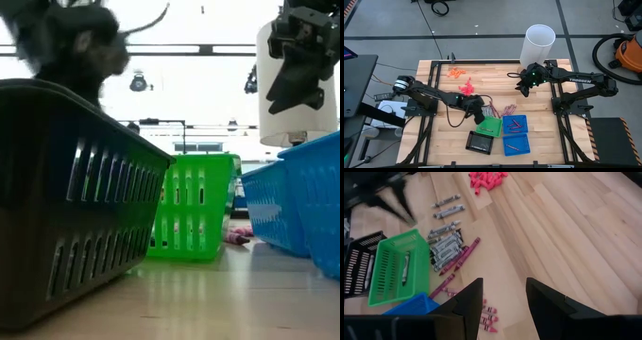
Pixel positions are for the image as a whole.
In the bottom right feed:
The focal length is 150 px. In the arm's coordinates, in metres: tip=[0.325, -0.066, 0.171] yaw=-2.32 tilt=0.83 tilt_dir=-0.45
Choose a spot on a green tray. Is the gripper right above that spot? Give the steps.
Green tray: pixel (390, 267)
Where the gripper would land: (528, 308)
Gap right in the image ~ -0.316 m
Gap up in the image ~ 0.099 m
Image right, in the arm's axes = (cos(yaw), sin(yaw)) = (cos(-2.32), sin(-2.32)) = (-0.681, -0.732)
Image up, in the arm's axes = (-sin(yaw), cos(yaw)) = (0.732, -0.681)
Move = gap right * image right + gap up * image up = -0.316 * (-0.681, -0.732) + 0.099 * (0.732, -0.681) = (0.288, 0.164) m
Target = tip + move = (0.325, -0.066) + (0.288, 0.164) = (0.613, 0.098) m
Distance to move = sqrt(0.288**2 + 0.164**2) = 0.331 m
Lined up (within 0.02 m)? 0.331 >= 0.02, so no
